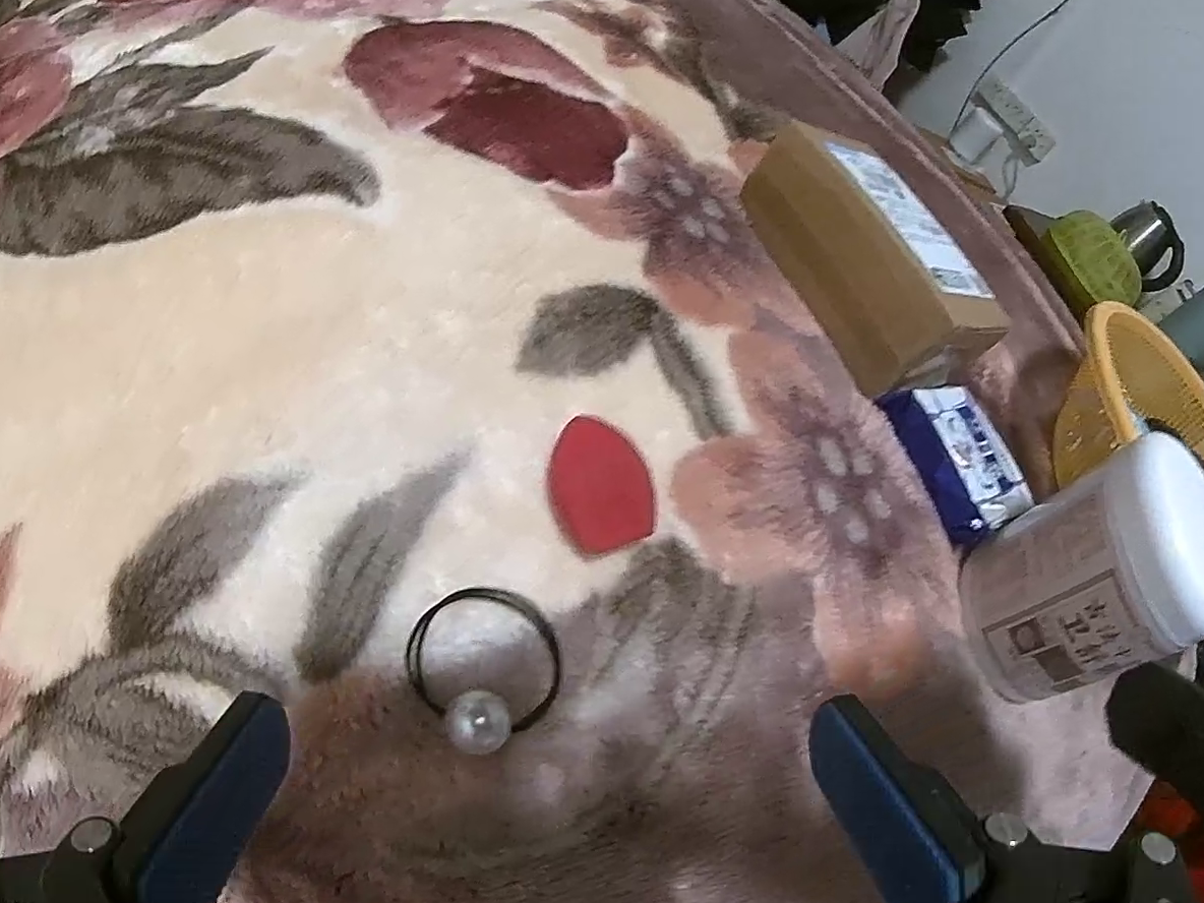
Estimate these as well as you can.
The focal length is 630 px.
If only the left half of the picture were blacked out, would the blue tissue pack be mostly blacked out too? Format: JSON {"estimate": "no"}
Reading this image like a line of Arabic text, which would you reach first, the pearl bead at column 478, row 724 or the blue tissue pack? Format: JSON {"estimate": "the blue tissue pack"}
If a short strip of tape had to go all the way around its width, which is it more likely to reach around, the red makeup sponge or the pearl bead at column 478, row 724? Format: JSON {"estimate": "the pearl bead"}
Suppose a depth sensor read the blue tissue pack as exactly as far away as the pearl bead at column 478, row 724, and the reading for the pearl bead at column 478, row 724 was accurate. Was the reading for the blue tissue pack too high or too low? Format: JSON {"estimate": "too low"}
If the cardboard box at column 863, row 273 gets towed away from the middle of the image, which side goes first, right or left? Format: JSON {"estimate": "right"}
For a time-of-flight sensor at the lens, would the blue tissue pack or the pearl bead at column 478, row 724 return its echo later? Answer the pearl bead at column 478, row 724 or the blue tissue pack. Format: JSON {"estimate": "the blue tissue pack"}
